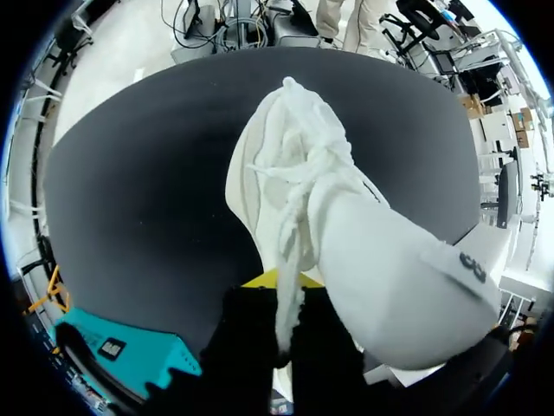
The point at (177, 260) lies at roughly 20cm from the camera.
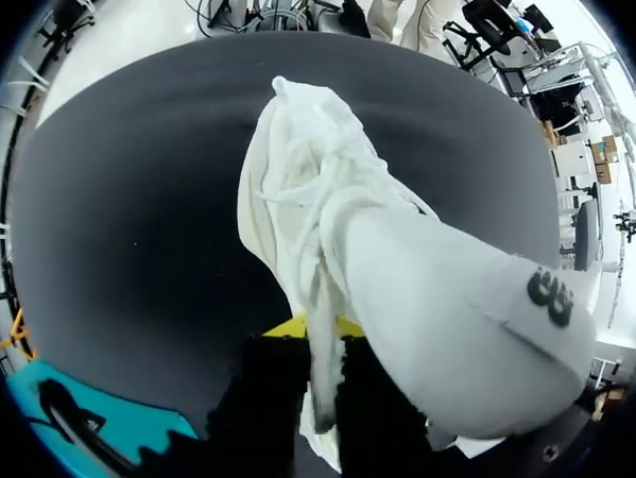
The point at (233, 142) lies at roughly 17cm from the camera.
